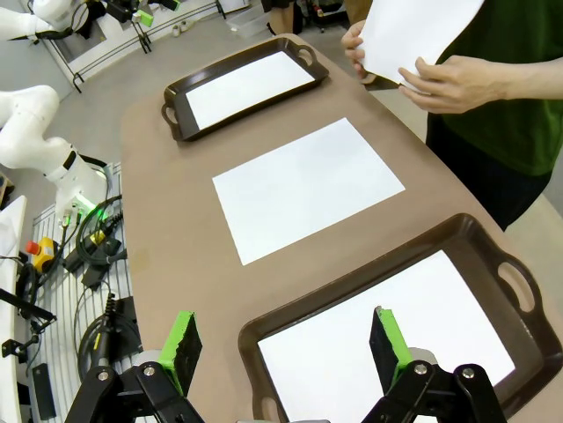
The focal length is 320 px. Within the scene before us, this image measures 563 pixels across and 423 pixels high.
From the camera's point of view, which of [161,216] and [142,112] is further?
[142,112]

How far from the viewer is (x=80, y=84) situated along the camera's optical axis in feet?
12.409

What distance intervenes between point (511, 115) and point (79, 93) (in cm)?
476.8

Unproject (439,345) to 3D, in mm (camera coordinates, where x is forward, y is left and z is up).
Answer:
(353, -203, -160)

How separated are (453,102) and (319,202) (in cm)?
26.4

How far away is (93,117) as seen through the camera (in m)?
2.916

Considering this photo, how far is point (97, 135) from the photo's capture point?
2.668 metres

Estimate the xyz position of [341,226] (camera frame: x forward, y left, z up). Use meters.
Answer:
(0.486, -0.092, -0.007)

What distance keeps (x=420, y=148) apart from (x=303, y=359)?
41.4cm

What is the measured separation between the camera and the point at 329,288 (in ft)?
1.352

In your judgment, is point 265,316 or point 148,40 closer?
point 265,316

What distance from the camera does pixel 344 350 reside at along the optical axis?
1.251 ft

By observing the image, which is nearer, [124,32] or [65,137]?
[65,137]

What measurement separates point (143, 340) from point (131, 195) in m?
0.330

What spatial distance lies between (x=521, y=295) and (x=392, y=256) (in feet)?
0.681

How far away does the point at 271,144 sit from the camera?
61.9 cm

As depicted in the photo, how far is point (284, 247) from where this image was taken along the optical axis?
49.0 cm

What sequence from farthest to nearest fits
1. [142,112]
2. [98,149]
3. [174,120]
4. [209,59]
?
[209,59]
[98,149]
[142,112]
[174,120]

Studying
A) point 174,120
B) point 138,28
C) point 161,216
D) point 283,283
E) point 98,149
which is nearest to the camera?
point 283,283

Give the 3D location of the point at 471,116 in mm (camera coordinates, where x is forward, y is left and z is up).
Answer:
(525, -377, 209)

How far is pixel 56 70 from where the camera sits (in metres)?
3.399

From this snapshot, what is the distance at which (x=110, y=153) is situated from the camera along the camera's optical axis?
2.406 m

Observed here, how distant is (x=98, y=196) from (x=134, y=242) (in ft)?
1.211
